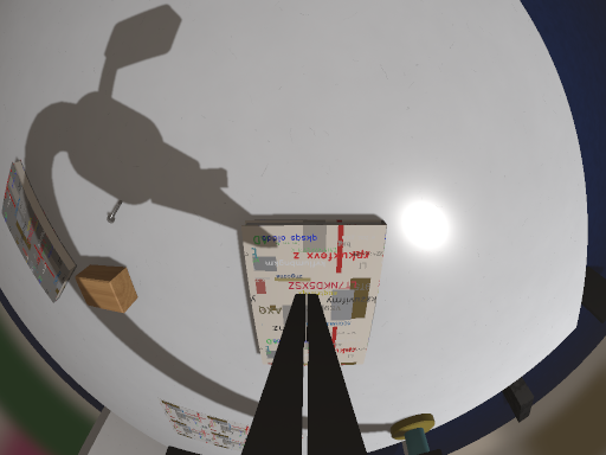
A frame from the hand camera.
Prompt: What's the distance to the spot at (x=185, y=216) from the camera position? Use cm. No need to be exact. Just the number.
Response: 21

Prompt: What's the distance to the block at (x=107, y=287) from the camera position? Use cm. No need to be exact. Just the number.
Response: 20

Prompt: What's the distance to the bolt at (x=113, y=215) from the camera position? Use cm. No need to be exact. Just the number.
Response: 20

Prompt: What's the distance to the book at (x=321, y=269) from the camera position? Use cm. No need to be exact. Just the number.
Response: 21

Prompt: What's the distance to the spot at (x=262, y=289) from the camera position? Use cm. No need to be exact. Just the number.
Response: 22

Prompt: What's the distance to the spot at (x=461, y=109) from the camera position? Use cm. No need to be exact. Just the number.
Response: 17

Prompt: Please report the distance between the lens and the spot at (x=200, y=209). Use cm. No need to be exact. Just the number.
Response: 21

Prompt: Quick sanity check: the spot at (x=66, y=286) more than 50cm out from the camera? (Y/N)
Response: N.

